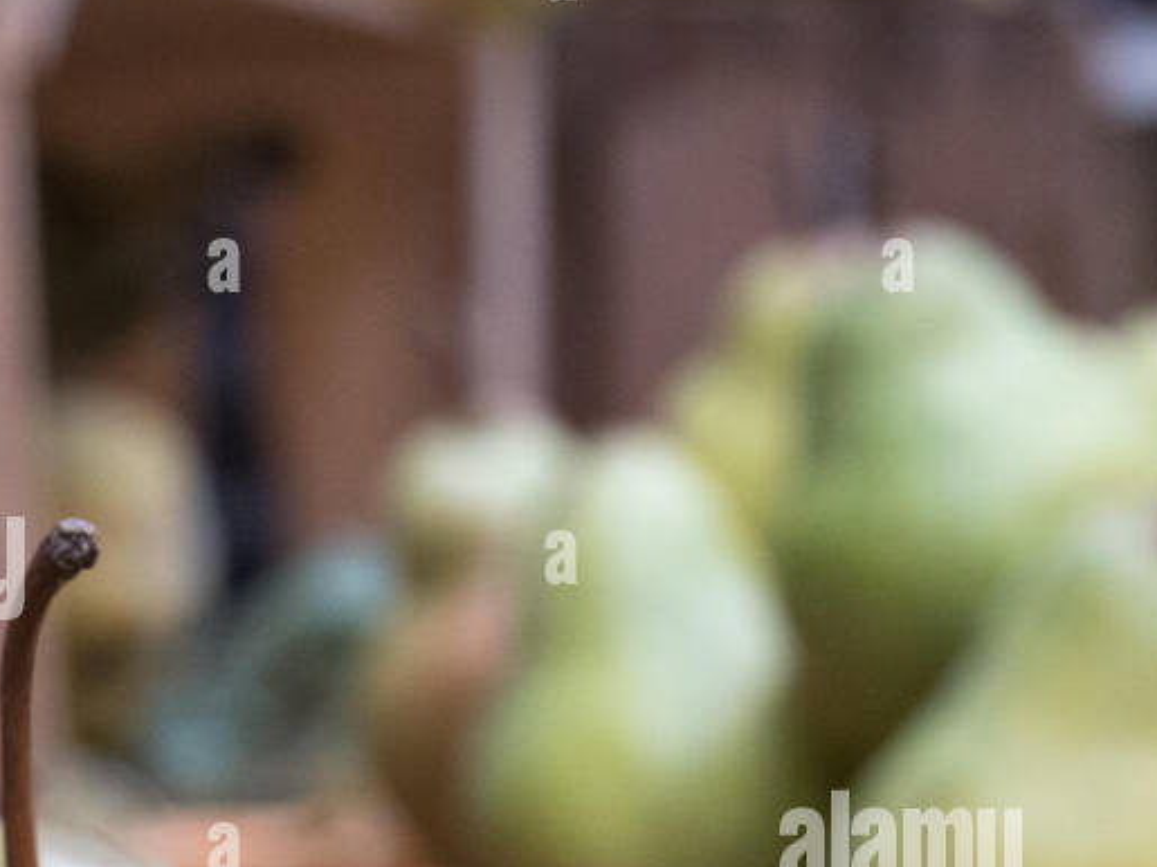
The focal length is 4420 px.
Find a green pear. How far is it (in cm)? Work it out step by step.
Location: (942, 470)
Endpoints: (816, 726), (1027, 290)
Size in pixels = √((1027 - 816)² + (726 - 290)²) = 484 px
Physical size ≈ 9.7 cm
Distance = focal length × physical size / size in pixels = 4420 × 9.7 / 484 = 88.6 cm
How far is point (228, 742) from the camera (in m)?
1.083
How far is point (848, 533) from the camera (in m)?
0.869
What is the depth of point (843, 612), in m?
0.867
